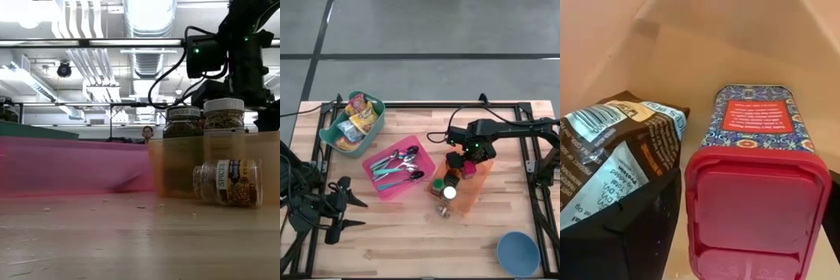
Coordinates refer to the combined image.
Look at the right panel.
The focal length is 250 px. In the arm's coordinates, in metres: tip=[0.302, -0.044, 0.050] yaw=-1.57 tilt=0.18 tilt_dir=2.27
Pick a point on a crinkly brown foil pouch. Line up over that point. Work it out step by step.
Crinkly brown foil pouch: pixel (582, 167)
Where the gripper would land: (755, 183)
Gap right in the image ≈ -0.065 m
Gap up in the image ≈ 0.013 m
Image right, in the arm's axes = (cos(yaw), sin(yaw)) = (cos(-1.57), sin(-1.57)) = (0.001, -1.000)
Image up, in the arm's axes = (-sin(yaw), cos(yaw)) = (1.000, 0.001)
Move = gap right × image right + gap up × image up = -0.065 × (0.001, -1.000) + 0.013 × (1.000, 0.001) = (0.013, 0.065) m
Goal = tip + move = (0.302, -0.044) + (0.013, 0.065) = (0.315, 0.021) m
Distance to move = √(0.013² + 0.065²) = 0.066 m
Lined up already (within 0.02 m)? 0.066 ≥ 0.02, so no
